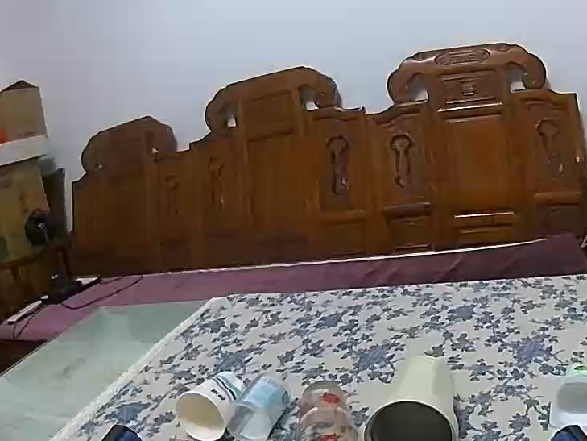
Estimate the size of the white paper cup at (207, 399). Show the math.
Actual size: about 9.1 cm
Opposite edges: (191, 437), (220, 372)
Size in the image = sqrt((220 - 191)^2 + (437 - 372)^2) = 71 px
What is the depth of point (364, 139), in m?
1.62
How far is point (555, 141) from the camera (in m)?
1.42
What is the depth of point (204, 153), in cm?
180.7
